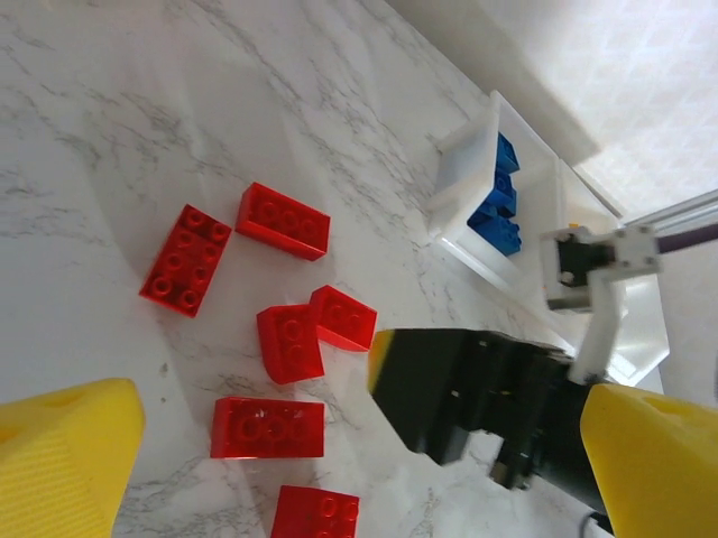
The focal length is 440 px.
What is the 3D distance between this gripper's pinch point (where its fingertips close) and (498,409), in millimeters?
114

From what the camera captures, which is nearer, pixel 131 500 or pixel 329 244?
pixel 131 500

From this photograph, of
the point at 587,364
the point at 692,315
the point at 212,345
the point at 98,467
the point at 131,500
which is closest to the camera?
the point at 98,467

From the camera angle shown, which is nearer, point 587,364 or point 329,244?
point 587,364

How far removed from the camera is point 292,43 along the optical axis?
399mm

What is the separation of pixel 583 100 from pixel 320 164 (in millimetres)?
488

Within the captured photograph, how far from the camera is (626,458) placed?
8.4cm

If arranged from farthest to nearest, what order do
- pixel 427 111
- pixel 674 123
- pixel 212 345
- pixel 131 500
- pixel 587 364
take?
pixel 674 123
pixel 427 111
pixel 212 345
pixel 131 500
pixel 587 364

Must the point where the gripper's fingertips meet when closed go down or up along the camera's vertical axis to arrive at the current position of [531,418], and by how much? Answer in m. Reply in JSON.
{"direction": "down", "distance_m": 0.032}

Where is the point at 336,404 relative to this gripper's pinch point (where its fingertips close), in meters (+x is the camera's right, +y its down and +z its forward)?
(-0.016, 0.066, 0.211)

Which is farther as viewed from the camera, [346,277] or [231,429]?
[346,277]

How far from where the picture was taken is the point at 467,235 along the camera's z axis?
1.317ft

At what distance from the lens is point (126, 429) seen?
0.286 ft

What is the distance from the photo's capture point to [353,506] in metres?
0.24

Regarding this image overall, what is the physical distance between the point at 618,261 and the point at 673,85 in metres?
0.58

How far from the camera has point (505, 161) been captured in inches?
17.56

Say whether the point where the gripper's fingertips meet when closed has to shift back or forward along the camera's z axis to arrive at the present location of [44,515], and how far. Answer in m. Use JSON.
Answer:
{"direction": "back", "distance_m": 0.030}

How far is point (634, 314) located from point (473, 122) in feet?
1.16

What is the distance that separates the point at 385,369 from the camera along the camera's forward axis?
0.701ft

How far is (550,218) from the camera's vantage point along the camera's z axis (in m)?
0.46

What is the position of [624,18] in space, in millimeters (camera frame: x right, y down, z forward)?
(331, -309, 539)

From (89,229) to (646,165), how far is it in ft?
2.73

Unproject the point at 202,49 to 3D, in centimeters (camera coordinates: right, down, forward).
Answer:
(-11.8, -16.6, 33.2)

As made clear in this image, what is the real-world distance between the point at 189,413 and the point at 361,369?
0.13m

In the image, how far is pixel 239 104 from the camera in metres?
0.34

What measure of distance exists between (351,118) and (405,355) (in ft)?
0.92

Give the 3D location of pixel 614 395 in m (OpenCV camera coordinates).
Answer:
(0.052, 0.026, 0.088)
